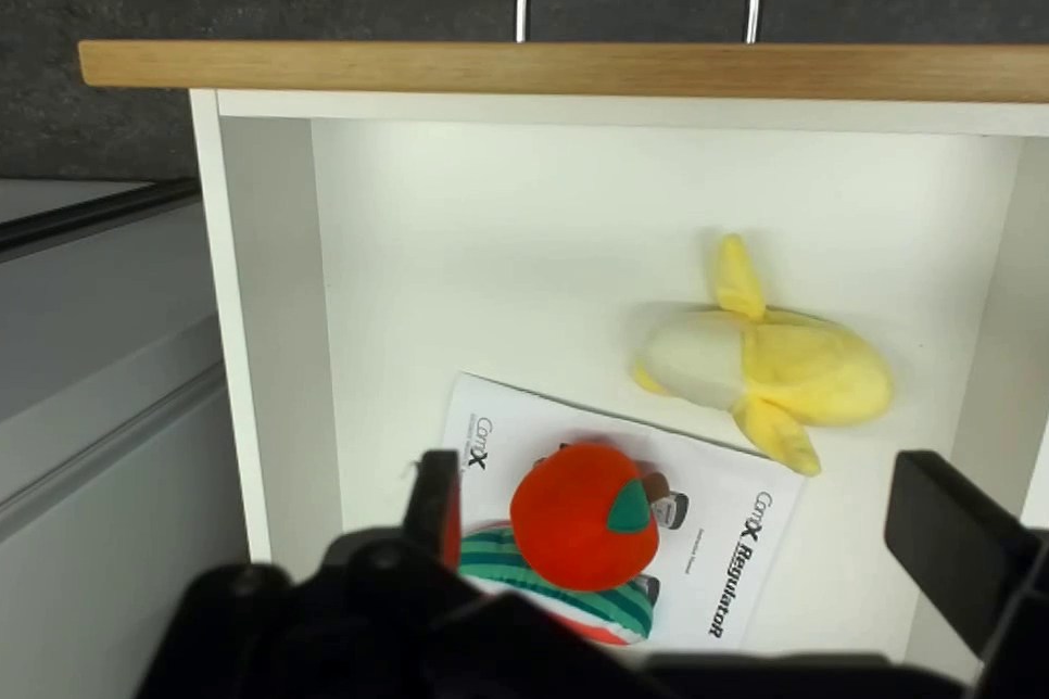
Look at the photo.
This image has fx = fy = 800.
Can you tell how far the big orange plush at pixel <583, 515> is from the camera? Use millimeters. About 416 mm.
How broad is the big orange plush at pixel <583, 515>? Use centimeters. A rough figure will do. About 8 cm.
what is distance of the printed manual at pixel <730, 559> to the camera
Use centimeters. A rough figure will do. About 50 cm.
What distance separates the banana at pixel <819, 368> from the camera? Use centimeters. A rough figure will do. About 38 cm.
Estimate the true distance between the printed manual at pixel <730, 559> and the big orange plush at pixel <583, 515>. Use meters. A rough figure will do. About 0.13 m.
